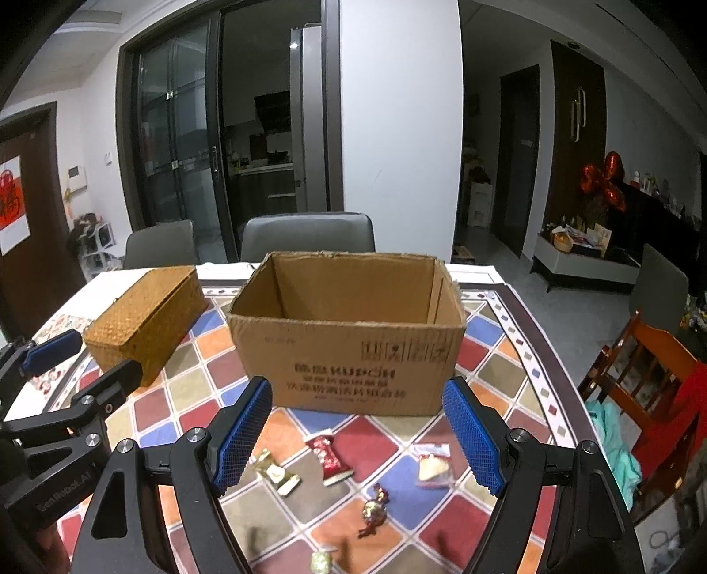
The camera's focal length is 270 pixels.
How far apart are pixel column 399, row 238 and pixel column 127, row 339 in real space, point to point? I need it in m.
About 1.336 metres
From where this photo was taken, how far away is pixel column 127, row 339? I need it in m.
About 0.295 metres
Could you figure out which of pixel column 386, row 313 and pixel column 225, row 512 is farther away?
Pixel column 386, row 313
Straight-line distance, pixel column 497, row 288 to pixel column 464, row 232? I need it in m.
About 2.821 metres
What's the distance to pixel column 497, row 288 from the camera position? I need it in m.
About 0.580 metres
